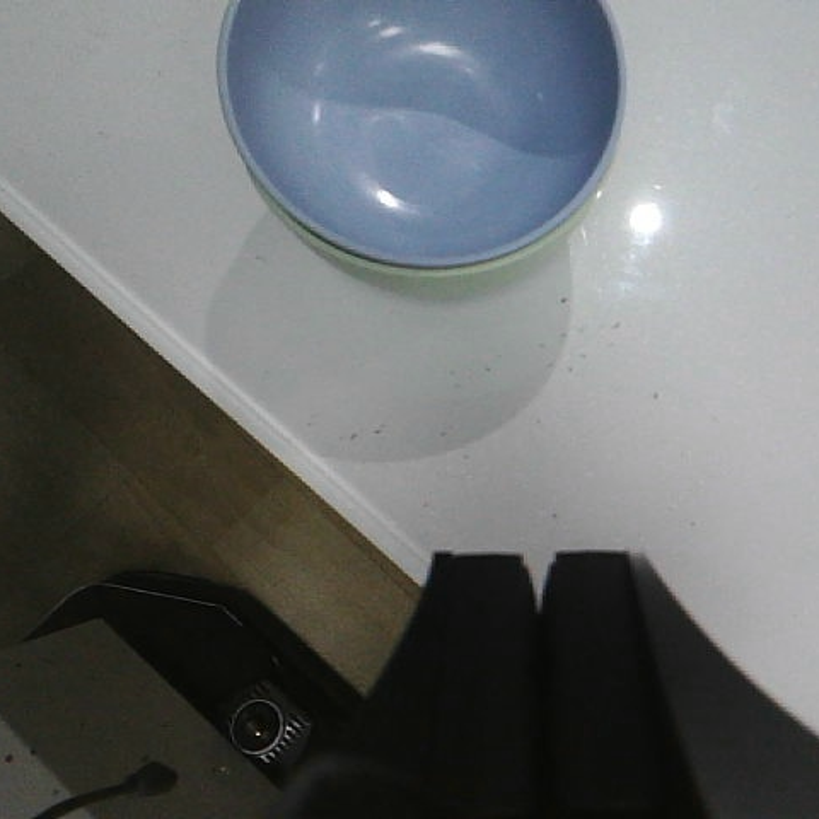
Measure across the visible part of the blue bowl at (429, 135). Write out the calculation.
True size ≈ 12.6 cm
Opposite edges: (232, 135), (615, 135)
Size in pixels = 615 - 232 = 383 px
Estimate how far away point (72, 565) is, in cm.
103.2
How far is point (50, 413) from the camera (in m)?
1.100
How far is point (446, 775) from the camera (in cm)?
7.2
